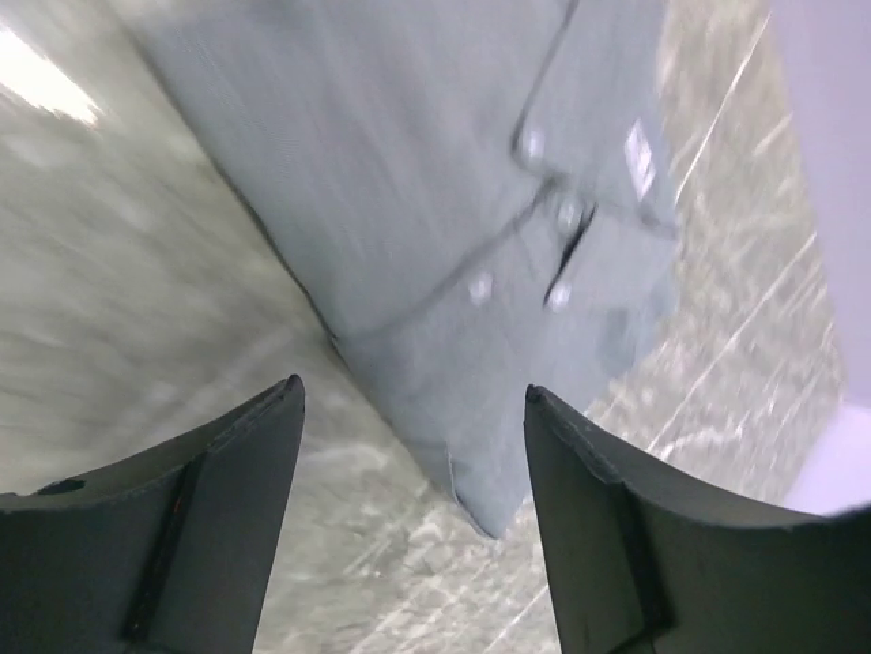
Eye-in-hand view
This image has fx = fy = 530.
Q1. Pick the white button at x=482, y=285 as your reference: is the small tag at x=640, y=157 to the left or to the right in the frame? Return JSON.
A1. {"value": "right"}

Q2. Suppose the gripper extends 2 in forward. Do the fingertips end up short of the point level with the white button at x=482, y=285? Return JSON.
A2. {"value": true}

